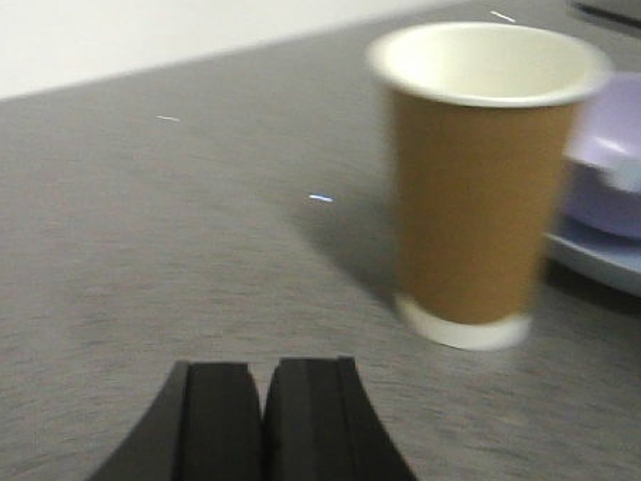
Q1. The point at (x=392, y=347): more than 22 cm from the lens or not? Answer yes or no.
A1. yes

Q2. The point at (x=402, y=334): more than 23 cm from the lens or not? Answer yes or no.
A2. yes

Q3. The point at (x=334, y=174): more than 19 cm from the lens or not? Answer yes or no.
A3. yes

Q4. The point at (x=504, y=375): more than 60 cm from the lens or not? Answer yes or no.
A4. no

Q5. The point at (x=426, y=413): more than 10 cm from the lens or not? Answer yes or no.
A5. yes

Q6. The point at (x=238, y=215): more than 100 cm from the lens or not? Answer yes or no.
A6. no

